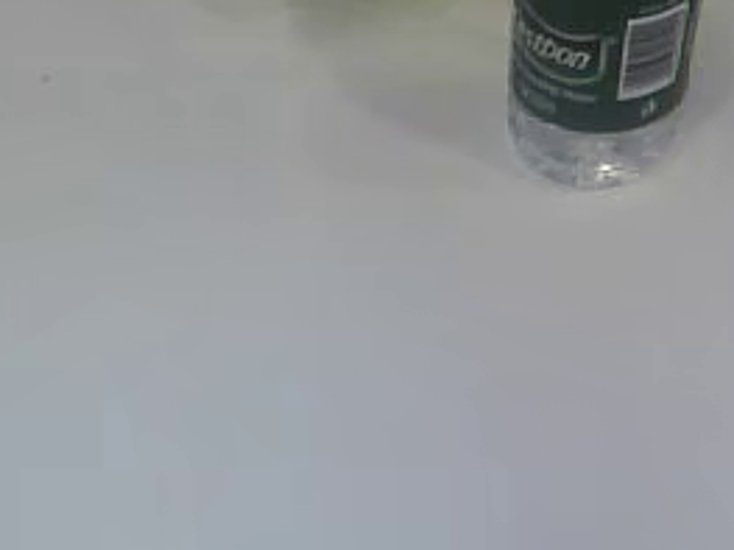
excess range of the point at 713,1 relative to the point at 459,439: 13.7 cm
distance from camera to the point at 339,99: 52.2 cm
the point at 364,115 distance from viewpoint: 51.4 cm
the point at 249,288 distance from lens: 45.9 cm
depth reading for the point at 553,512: 39.5 cm
